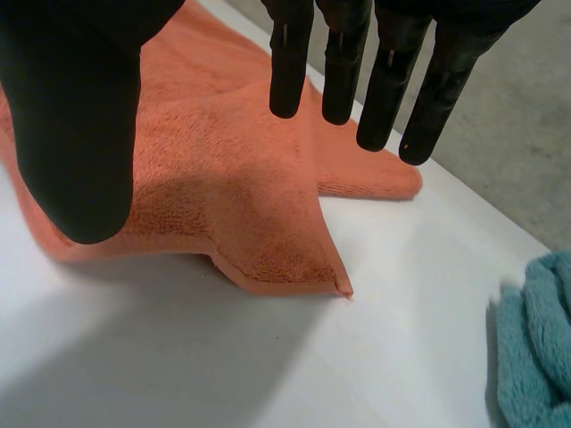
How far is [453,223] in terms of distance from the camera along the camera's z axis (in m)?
0.414

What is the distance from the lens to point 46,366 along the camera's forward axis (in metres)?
0.120

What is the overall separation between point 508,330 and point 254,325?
19.1cm

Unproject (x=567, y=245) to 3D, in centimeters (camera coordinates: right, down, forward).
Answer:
(46.8, 5.7, 57.0)

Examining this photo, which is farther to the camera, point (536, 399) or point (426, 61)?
point (426, 61)

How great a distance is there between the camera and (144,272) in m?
0.162

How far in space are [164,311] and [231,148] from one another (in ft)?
0.420

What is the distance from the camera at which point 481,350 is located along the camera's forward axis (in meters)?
0.250

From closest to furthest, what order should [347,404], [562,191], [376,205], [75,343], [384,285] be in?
1. [75,343]
2. [347,404]
3. [384,285]
4. [376,205]
5. [562,191]

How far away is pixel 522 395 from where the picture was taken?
197mm

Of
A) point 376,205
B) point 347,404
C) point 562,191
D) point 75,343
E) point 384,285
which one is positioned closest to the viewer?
point 75,343

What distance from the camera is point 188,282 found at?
17.0 centimetres

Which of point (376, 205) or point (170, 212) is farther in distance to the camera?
point (376, 205)

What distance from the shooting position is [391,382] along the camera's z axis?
0.188 meters

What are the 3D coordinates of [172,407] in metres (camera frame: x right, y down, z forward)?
(-0.041, 0.073, 0.130)

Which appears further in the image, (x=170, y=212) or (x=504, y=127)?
(x=504, y=127)

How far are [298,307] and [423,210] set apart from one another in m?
0.251

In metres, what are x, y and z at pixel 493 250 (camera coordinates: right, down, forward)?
(0.255, 0.047, 0.420)

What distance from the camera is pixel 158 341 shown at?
145mm

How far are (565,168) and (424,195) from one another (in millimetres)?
294

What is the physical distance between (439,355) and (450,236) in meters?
0.181

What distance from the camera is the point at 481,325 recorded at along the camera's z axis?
27.4cm

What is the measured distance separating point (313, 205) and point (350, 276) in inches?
2.19
